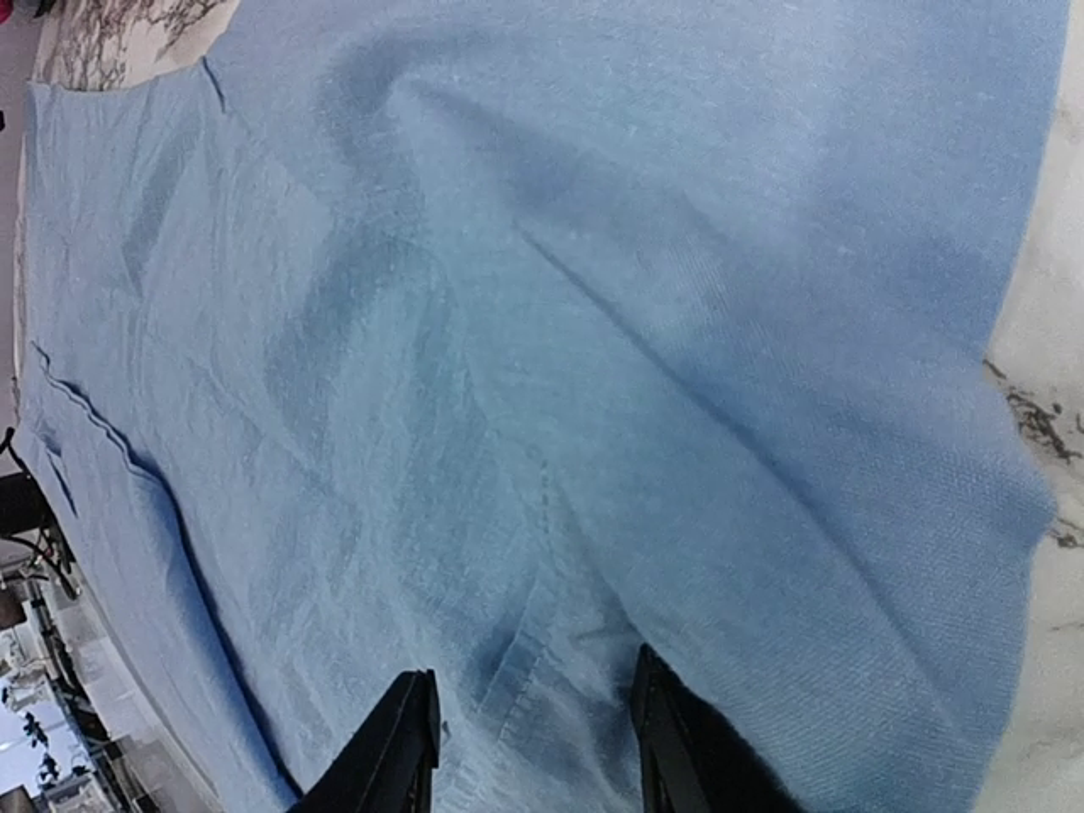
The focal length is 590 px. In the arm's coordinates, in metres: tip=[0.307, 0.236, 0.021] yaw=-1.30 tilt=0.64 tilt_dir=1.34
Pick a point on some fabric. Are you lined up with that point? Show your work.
Fabric: at (495, 346)
Going straight down, the gripper lands at: (559, 675)
Gap right in the picture ≈ -0.014 m
Gap up in the picture ≈ 0.060 m
Picture right, in the arm's axes = (cos(yaw), sin(yaw)) = (cos(-1.30), sin(-1.30)) = (0.267, -0.964)
Picture up, in the arm's axes = (-sin(yaw), cos(yaw)) = (0.964, 0.267)
Move = gap right × picture right + gap up × picture up = -0.014 × (0.267, -0.964) + 0.060 × (0.964, 0.267) = (0.054, 0.030) m
Target = tip + move = (0.307, 0.236) + (0.054, 0.030) = (0.361, 0.266) m
Length of the move = √(0.054² + 0.030²) = 0.062 m
Lined up (within 0.02 m)? 0.062 ≥ 0.02, so no
